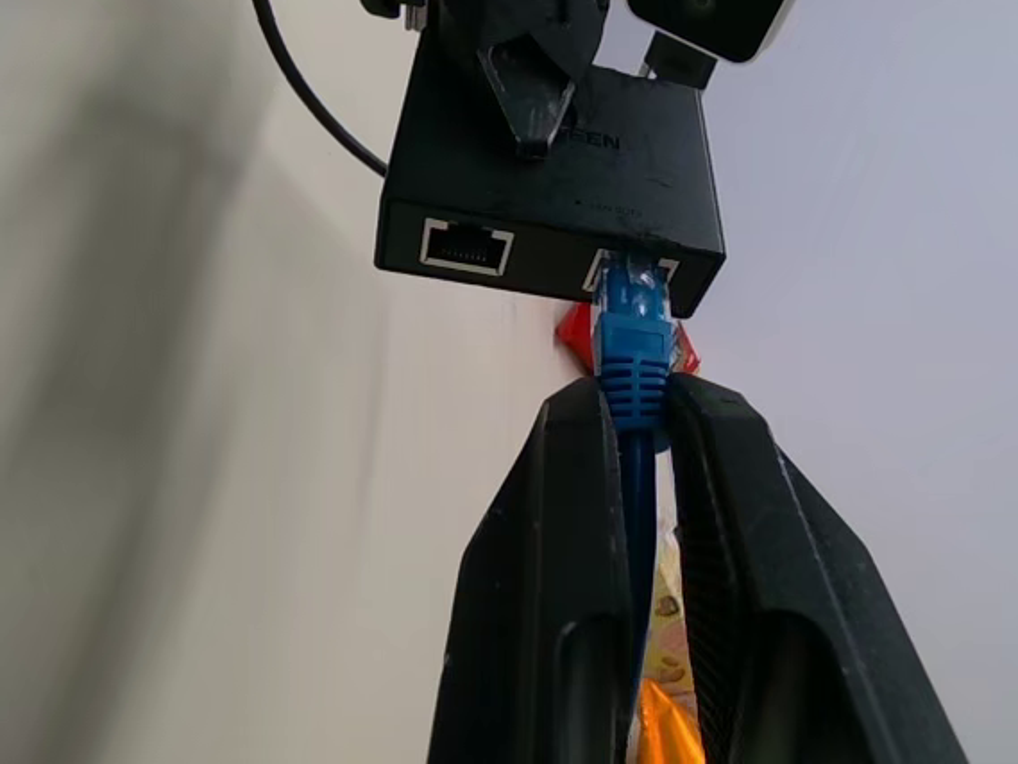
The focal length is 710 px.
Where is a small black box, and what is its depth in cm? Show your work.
Pixel: (483, 217)
Opposite edges: (394, 147), (718, 217)
Size in pixels = sqrt((718 - 394)^2 + (217 - 147)^2) = 331 px
Real size: about 5.9 cm
Distance from the camera = focal length * real size / size in pixels = 710 * 5.9 / 331 = 12.7 cm
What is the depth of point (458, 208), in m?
0.12
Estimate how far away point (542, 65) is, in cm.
12.1
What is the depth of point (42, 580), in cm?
15.1
